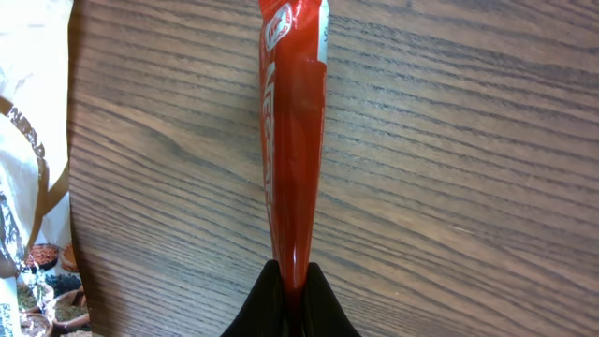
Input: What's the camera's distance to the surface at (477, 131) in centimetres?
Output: 16.4
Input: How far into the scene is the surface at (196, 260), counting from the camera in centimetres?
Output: 17.2
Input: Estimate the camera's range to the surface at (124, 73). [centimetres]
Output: 15.9
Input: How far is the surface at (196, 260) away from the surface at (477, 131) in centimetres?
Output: 17.2
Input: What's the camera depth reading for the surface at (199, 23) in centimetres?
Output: 15.6
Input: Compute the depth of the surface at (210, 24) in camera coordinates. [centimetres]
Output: 15.7
